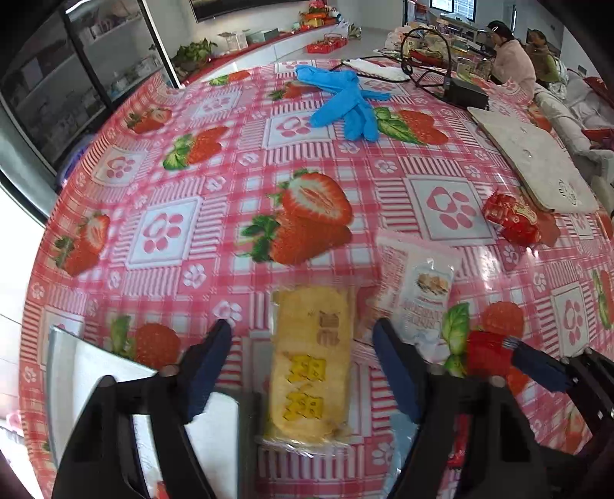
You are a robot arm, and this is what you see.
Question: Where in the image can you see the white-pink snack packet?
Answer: (420, 292)

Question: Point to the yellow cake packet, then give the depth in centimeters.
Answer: (311, 361), 9.9 cm

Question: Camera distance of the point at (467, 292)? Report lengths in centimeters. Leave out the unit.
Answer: 12.9

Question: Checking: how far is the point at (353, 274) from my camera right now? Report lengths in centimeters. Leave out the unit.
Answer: 14.4

